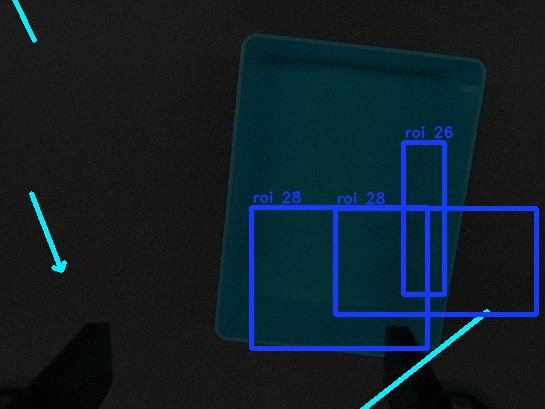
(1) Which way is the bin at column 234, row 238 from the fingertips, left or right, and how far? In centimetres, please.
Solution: 4.0 cm left
